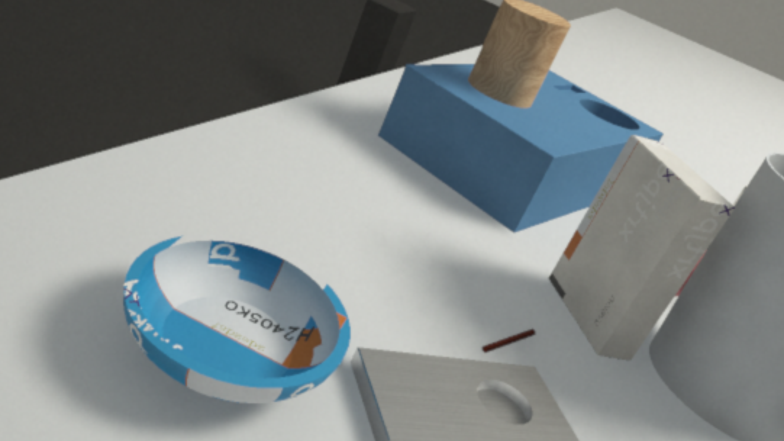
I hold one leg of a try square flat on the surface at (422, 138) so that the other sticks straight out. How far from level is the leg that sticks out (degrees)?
0
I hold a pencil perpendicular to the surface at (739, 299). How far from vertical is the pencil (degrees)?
88
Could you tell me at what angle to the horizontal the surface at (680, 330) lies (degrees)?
87
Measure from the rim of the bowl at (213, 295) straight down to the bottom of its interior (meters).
0.018
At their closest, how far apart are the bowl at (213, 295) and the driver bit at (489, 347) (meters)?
0.083
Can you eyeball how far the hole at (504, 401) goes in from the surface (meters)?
0.005
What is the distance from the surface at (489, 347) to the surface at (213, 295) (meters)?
0.127
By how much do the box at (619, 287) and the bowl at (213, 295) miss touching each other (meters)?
0.149
